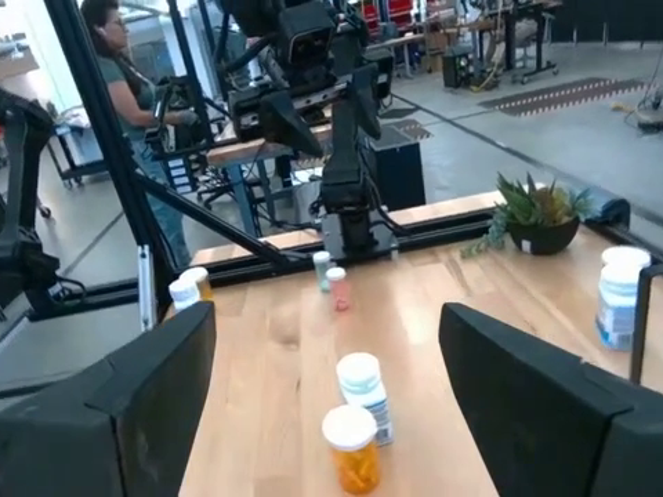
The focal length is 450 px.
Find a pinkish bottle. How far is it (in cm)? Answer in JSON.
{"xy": [336, 275], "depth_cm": 64.1}
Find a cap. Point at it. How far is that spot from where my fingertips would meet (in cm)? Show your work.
Where the fingertips would meet: at (335, 323), depth ≈ 10.9 cm
Cap: at (348, 421), depth ≈ 38.9 cm
Forward = object depth - fingertip depth = 38.9 - 10.9 = 28.0 cm
Right of the fingertips ≈ 3.9 cm
Down from the fingertips ≈ 13.3 cm
Distance = √(forward² + right² + down²) = √(28.0² + 3.9² + 13.3²) = 31.2 cm
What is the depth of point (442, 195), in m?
3.065
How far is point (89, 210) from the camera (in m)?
4.325
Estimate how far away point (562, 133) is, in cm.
382.2
